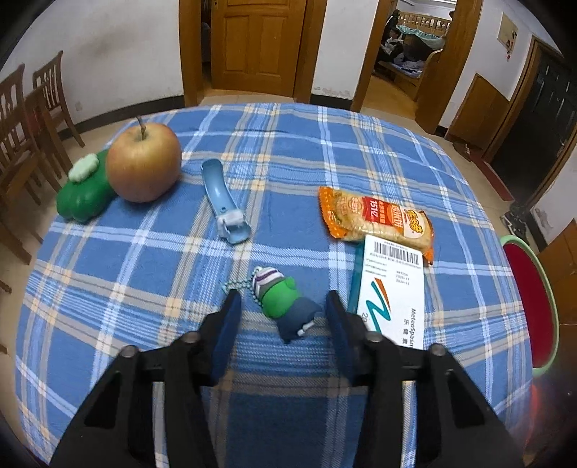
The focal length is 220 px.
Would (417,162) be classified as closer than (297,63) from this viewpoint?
Yes

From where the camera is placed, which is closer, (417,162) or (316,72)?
(417,162)

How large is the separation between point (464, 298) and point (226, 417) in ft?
0.67

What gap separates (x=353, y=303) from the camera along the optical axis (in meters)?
0.12

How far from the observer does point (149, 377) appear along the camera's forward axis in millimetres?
61

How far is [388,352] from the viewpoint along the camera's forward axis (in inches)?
2.66

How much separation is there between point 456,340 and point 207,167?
0.796 ft

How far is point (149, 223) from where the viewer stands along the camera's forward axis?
153mm

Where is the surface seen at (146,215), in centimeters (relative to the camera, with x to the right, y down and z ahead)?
(-11.6, -1.9, 15.8)

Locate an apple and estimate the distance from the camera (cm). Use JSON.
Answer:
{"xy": [143, 167], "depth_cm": 13.1}

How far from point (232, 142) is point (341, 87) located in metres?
1.67

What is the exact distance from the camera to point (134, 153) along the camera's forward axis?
126 millimetres

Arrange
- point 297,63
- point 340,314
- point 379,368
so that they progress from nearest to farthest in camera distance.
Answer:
1. point 379,368
2. point 340,314
3. point 297,63

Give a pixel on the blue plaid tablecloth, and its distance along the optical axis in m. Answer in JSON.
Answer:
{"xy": [296, 151], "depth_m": 0.219}

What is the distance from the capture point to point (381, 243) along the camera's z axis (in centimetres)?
14.3

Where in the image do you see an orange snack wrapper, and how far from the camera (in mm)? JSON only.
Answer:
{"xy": [375, 220], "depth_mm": 153}

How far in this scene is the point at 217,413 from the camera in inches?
3.51

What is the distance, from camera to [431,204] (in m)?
0.20

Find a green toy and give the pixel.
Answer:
[85, 191]

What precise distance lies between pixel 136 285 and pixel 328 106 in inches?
72.83

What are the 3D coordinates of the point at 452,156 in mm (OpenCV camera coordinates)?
(1542, -763, 1518)
